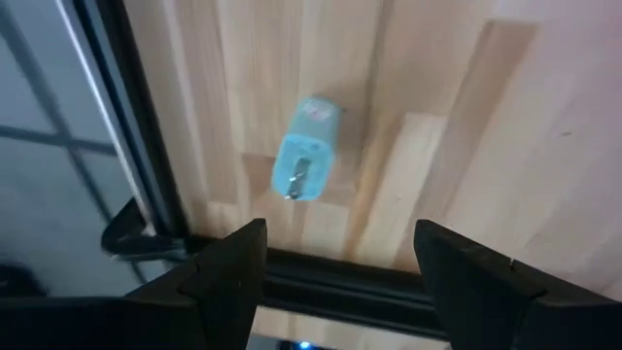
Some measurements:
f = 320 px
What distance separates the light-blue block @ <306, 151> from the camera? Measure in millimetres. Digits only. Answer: 162
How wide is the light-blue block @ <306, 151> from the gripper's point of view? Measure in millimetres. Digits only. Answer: 29
